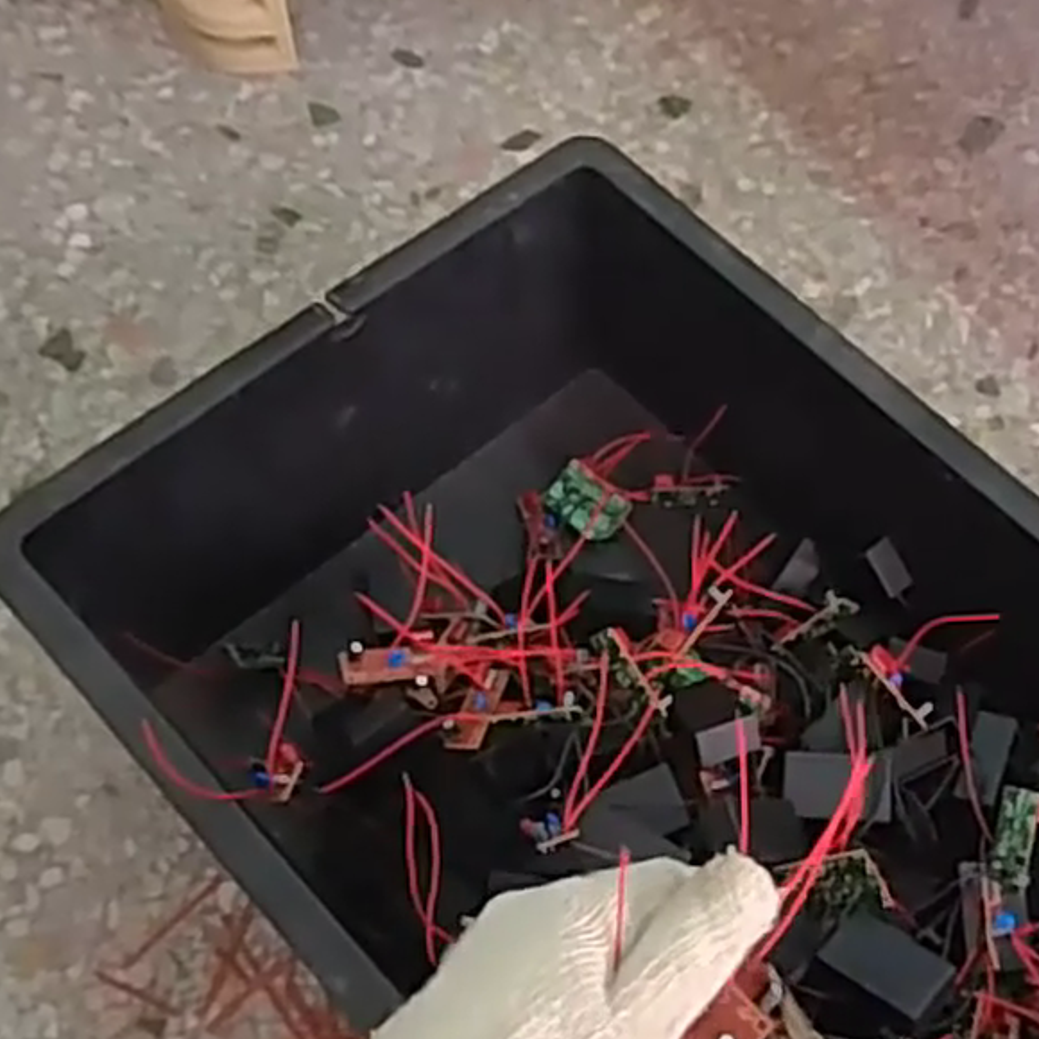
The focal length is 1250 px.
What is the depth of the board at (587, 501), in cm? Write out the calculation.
Endpoints: (554, 479), (619, 532)
Physical span ≈ 4.8 cm
Span in pixels = √((619 - 554)² + (532 - 479)²) = 84 px
Depth = focal length · physical span / span in pixels = 1250 · 4.8 / 84 = 71.4 cm
